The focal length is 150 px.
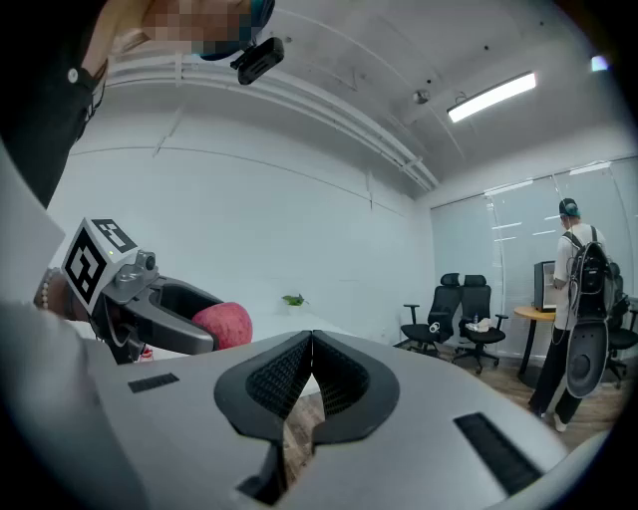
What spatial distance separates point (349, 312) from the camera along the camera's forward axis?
1540 mm

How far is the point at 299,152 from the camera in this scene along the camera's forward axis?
1422 mm

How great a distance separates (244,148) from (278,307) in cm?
146.1

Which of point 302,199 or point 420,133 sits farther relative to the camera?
point 420,133

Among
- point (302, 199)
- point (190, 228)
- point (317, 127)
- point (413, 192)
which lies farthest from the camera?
point (413, 192)

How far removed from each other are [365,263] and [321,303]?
0.706 metres

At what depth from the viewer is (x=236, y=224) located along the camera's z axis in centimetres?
109.1

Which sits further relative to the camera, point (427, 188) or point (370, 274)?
point (427, 188)

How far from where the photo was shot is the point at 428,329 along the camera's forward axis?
1.518 meters

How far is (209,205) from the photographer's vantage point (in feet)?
3.257

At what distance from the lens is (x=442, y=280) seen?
5.595ft

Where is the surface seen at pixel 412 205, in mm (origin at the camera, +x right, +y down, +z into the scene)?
(1736, -900, 2463)

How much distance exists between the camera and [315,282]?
138.4cm

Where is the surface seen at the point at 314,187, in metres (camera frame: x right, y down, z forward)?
(-0.041, -0.682, 1.471)

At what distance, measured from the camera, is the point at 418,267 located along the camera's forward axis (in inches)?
91.68

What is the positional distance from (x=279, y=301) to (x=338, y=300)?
602 millimetres

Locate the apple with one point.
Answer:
(224, 324)

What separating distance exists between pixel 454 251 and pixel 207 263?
3.101 meters
